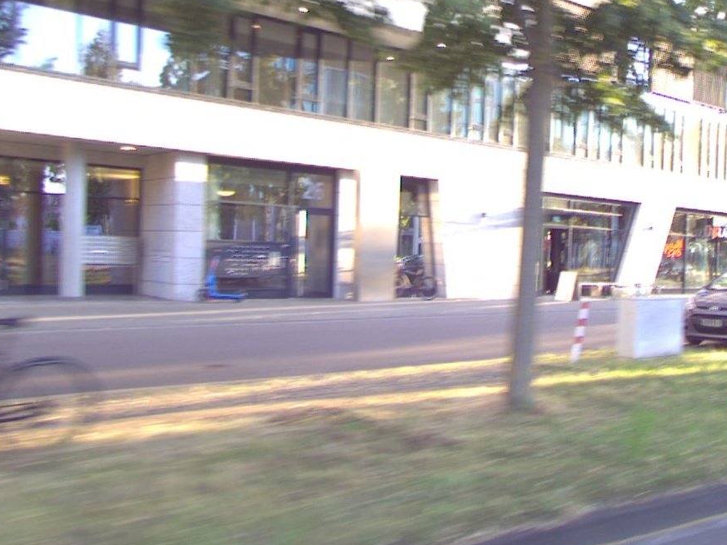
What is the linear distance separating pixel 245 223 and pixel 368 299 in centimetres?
677

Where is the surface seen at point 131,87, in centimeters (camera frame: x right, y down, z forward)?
(-513, -395, 1881)

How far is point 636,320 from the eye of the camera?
447 inches

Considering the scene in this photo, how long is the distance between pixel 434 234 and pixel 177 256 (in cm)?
814

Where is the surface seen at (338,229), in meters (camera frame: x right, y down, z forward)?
(-0.66, -1.12, 22.53)

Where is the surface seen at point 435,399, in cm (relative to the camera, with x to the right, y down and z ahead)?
(68, 114, 766)

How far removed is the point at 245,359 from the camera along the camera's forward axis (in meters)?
11.2

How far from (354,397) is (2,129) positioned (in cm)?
1267

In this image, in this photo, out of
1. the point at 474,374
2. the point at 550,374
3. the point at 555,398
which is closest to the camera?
the point at 555,398

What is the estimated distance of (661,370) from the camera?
31.5ft

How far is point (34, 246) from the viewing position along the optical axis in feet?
69.3

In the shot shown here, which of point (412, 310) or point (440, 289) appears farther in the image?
point (440, 289)

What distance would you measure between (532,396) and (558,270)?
22.1 m

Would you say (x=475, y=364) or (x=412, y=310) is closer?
(x=475, y=364)

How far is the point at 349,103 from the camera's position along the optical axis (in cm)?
2246

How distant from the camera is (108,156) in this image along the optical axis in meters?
20.6

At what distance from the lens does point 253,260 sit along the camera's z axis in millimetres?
21332

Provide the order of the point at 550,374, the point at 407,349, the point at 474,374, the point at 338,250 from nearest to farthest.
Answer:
the point at 550,374, the point at 474,374, the point at 407,349, the point at 338,250

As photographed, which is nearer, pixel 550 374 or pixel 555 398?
pixel 555 398

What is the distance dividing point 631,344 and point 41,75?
12972 mm

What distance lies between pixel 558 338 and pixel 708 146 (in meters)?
22.9

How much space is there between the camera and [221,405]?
7.49 meters

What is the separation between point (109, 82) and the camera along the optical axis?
1848cm
